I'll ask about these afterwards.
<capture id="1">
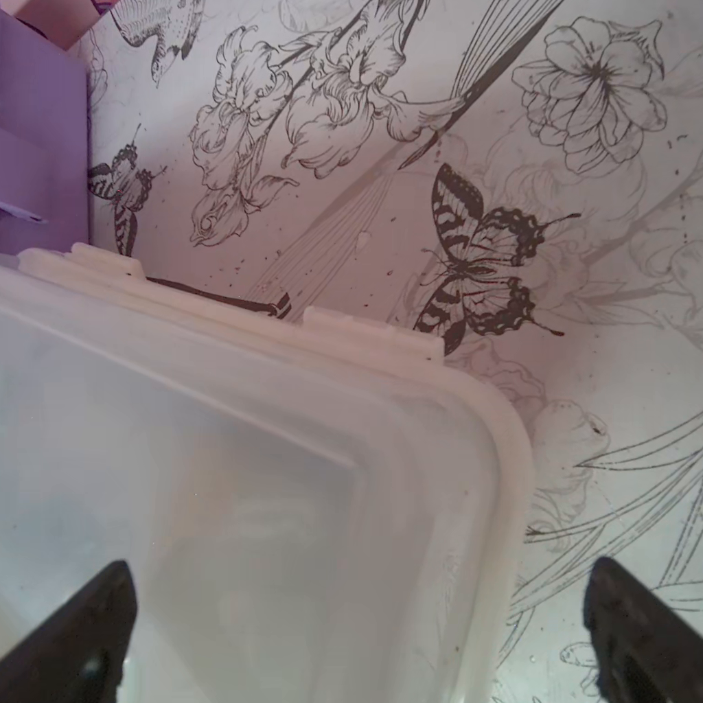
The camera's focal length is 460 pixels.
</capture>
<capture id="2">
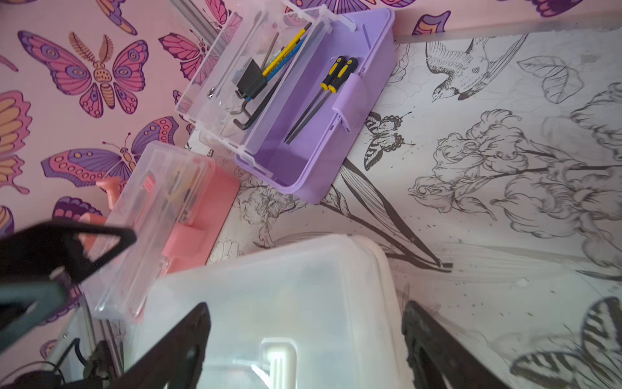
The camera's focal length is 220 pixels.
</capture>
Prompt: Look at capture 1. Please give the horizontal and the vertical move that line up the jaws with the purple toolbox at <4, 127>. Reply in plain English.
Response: Needs 9.1 inches to the left and 2.4 inches up to point at the purple toolbox at <4, 127>.

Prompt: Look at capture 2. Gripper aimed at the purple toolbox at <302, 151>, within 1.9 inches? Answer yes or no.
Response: yes

